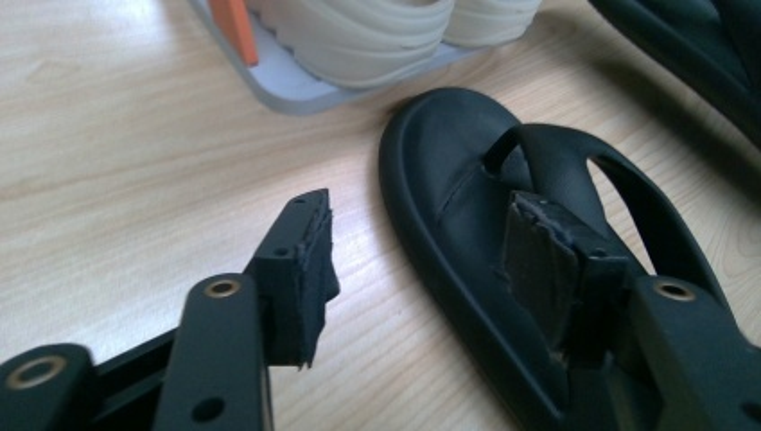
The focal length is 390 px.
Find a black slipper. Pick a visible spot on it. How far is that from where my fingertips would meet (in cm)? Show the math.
Where the fingertips would meet: at (415, 222), depth ~ 11.2 cm
Black slipper: at (471, 162), depth ~ 21.3 cm
Ahead = object depth - fingertip depth = 21.3 - 11.2 = 10.1 cm
Right of the fingertips ~ 3.9 cm
Down from the fingertips ~ -3.1 cm
Straight-line distance = sqrt(ahead**2 + right**2 + down**2) = sqrt(10.1**2 + 3.9**2 + (-3.1)**2) = 11.3 cm
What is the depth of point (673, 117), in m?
0.330
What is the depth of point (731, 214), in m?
0.289
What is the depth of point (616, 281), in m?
0.074
